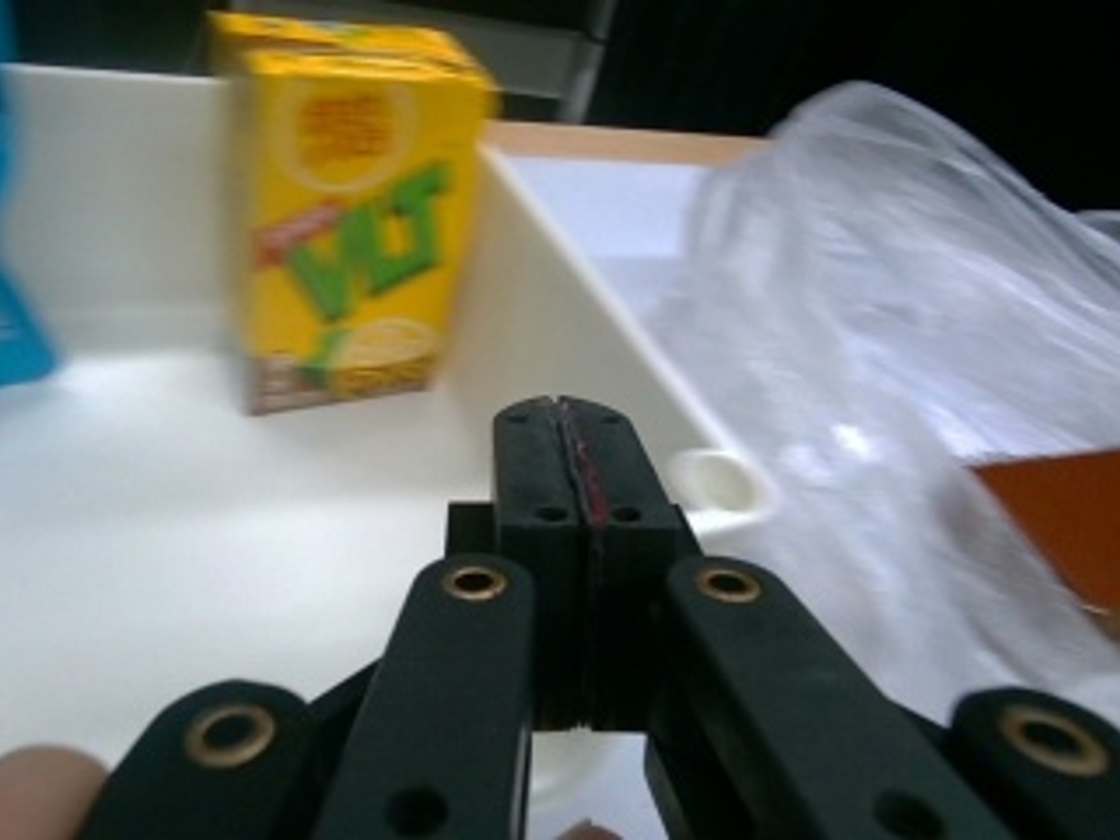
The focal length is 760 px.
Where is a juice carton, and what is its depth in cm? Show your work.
Position in the image: (351, 218)
Endpoints: (237, 214), (478, 194)
Size in pixels = sqrt((478 - 237)**2 + (214 - 194)**2) = 242 px
Real size ~ 6.6 cm
Distance = focal length * real size / size in pixels = 760 * 6.6 / 242 = 20.7 cm
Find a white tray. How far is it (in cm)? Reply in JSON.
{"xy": [1, 579], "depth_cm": 18.2}
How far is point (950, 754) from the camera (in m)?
0.057
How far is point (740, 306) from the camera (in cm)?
21.7
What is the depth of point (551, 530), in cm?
7.8
